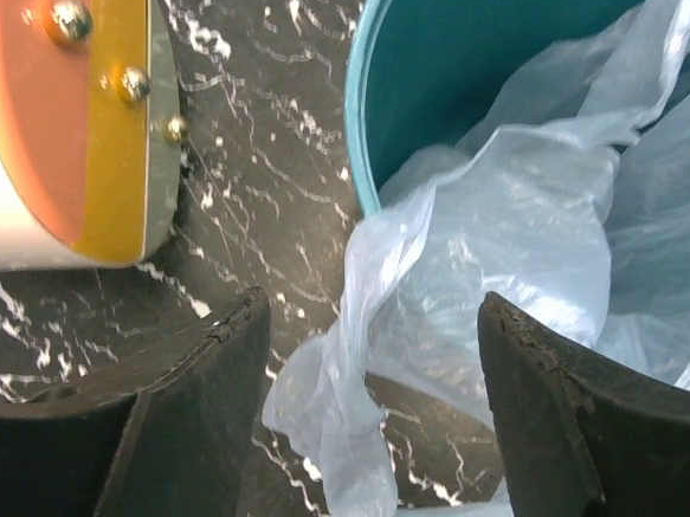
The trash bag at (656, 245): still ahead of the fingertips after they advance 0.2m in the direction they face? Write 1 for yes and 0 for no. 0
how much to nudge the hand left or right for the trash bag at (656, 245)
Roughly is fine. right by 15cm
